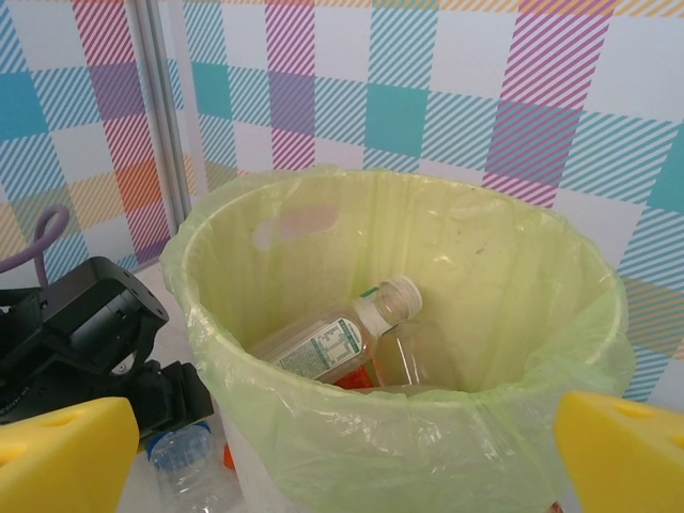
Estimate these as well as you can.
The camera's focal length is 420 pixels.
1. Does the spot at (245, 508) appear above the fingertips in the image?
No.
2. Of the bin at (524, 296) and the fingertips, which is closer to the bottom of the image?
The fingertips are nearer the bottom of the image than the bin at (524, 296).
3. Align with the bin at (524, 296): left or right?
Should be right.
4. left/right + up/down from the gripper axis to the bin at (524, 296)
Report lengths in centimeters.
It's 14.7 cm to the right and 10.2 cm down in the gripper's frame.
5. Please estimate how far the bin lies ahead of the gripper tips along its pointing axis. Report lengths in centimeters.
Estimated 21.9 cm.
